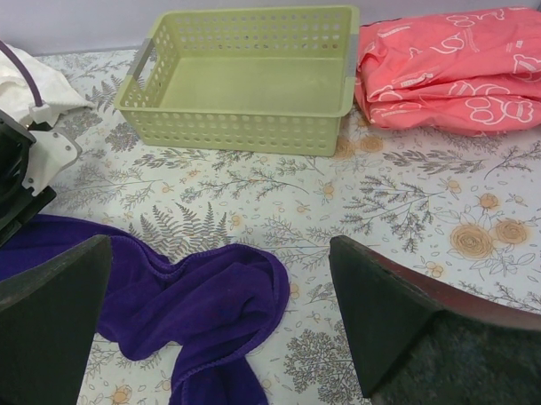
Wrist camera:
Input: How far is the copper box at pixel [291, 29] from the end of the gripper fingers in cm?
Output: no copper box visible
Input: Which way, and how far, should the hand shift sideways to be centered on the purple towel at pixel [214, 299] in cm?
Output: 0.6 to the left
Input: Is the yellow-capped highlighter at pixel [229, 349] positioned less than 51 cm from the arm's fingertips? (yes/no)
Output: no yellow-capped highlighter visible
